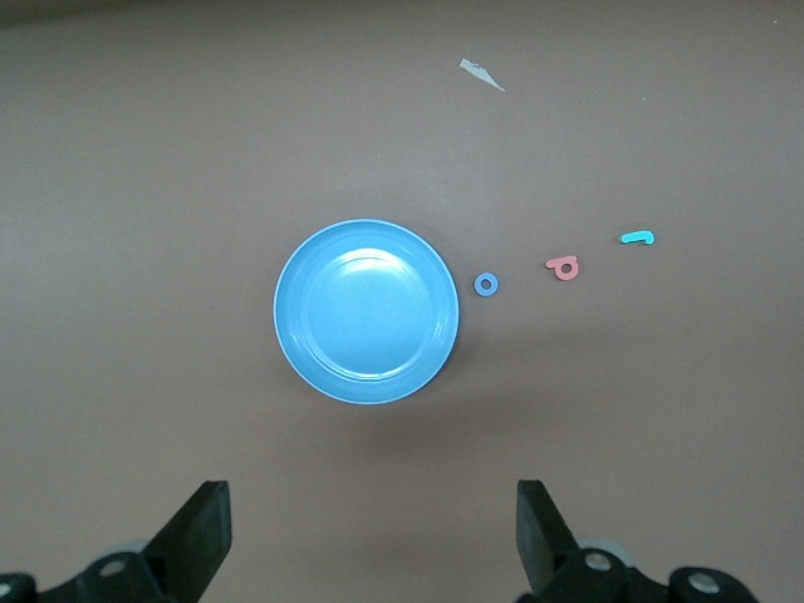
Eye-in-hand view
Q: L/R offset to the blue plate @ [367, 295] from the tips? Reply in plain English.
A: From here, 1.3 inches left.
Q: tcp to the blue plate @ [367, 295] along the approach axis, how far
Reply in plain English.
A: 14.7 inches more.
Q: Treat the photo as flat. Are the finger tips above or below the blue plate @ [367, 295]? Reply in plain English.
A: The finger tips appear below the blue plate @ [367, 295] in the photo.
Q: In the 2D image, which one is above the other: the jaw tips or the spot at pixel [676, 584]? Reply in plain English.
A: The jaw tips appear above the spot at pixel [676, 584] in the 2D image.
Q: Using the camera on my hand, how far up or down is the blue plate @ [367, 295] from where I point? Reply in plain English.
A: Approximately 1.7 inches up.
